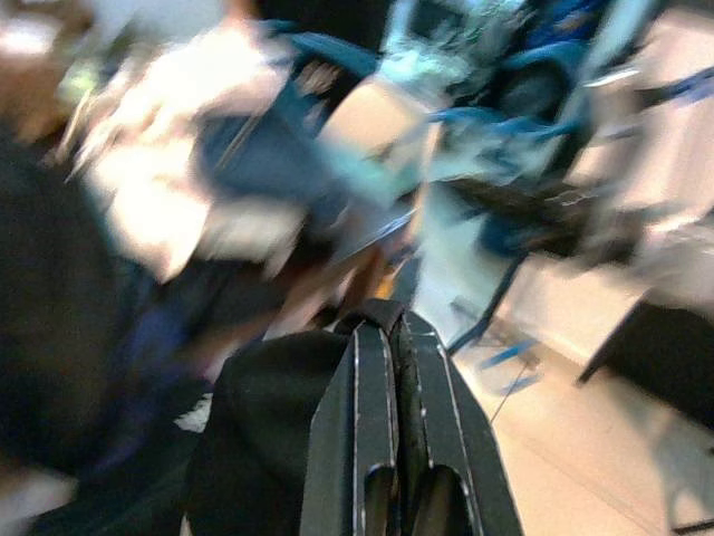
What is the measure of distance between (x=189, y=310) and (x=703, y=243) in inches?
15.40

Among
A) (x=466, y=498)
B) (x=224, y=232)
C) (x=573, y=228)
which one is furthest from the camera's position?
(x=224, y=232)

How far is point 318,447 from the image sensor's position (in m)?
0.067

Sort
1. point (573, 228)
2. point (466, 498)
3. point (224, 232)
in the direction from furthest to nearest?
1. point (224, 232)
2. point (573, 228)
3. point (466, 498)

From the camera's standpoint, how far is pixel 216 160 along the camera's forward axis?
418 millimetres

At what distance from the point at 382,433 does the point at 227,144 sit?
40.8cm

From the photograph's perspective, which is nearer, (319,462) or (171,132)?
(319,462)

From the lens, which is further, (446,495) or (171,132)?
(171,132)

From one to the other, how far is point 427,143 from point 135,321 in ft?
2.552

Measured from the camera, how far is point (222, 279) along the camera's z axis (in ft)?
1.438

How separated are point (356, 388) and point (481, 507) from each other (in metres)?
0.024

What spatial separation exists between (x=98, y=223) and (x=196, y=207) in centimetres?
7.8

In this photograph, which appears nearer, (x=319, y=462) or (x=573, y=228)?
(x=319, y=462)

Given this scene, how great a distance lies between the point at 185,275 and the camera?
0.405 metres

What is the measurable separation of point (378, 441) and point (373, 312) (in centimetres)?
3.8

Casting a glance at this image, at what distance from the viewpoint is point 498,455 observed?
6.2 centimetres

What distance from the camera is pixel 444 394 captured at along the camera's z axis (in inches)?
2.76

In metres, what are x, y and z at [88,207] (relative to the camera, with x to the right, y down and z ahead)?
(-0.215, -0.047, 0.363)

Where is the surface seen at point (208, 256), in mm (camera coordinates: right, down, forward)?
(-138, -9, 422)

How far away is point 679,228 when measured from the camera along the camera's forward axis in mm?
286

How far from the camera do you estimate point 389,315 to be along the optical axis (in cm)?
9.4

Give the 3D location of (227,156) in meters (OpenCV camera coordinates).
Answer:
(-0.121, -0.102, 0.424)

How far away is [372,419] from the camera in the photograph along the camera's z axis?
0.215 feet
